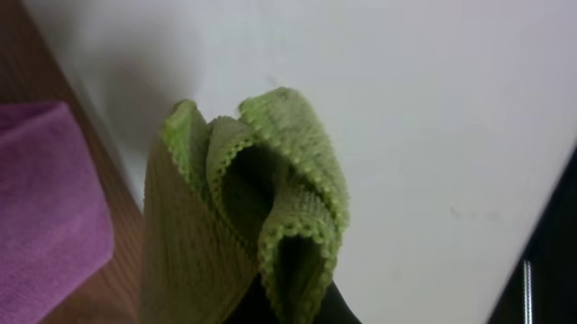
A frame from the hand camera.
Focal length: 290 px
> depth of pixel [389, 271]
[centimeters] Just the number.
32.6
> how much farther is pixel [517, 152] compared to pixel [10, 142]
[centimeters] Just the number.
6.8
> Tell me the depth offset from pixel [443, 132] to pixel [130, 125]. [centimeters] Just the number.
4.2
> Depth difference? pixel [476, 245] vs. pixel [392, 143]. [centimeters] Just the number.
4.7
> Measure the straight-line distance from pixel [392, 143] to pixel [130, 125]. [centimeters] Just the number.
23.2
